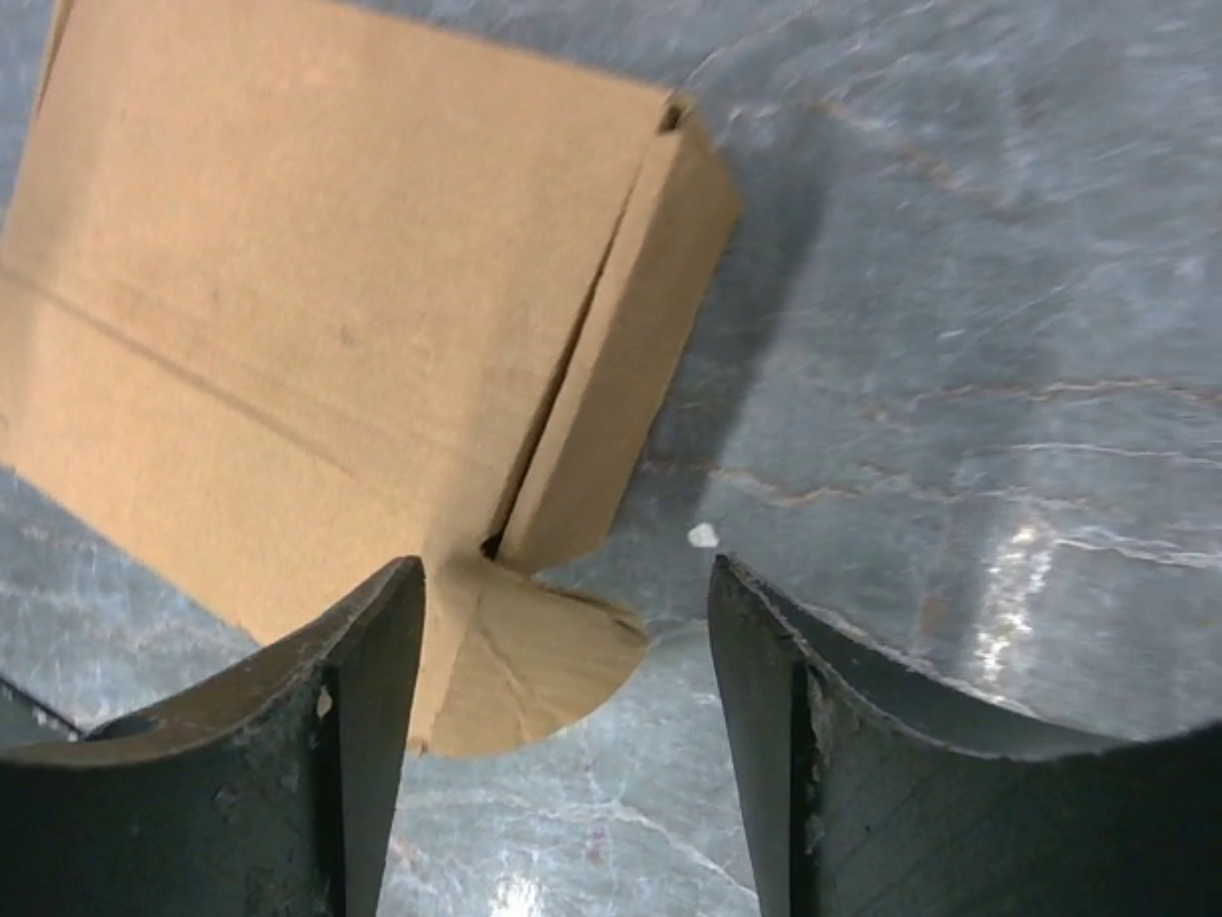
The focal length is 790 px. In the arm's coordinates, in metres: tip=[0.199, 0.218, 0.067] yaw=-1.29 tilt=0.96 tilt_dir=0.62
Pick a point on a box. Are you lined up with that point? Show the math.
Box: pixel (338, 302)
Spot straight below the gripper: (656, 555)
Gap right in the picture ~ -0.049 m
Gap up in the picture ~ 0.057 m
Picture right, in the arm's axes = (cos(yaw), sin(yaw)) = (cos(-1.29), sin(-1.29)) = (0.277, -0.961)
Picture up, in the arm's axes = (-sin(yaw), cos(yaw)) = (0.961, 0.277)
Move = gap right * picture right + gap up * picture up = -0.049 * (0.277, -0.961) + 0.057 * (0.961, 0.277) = (0.041, 0.063) m
New position = tip + move = (0.199, 0.218) + (0.041, 0.063) = (0.240, 0.281) m
Length of the move = sqrt(0.041**2 + 0.063**2) = 0.075 m
Lined up (within 0.02 m)? 0.075 >= 0.02, so no
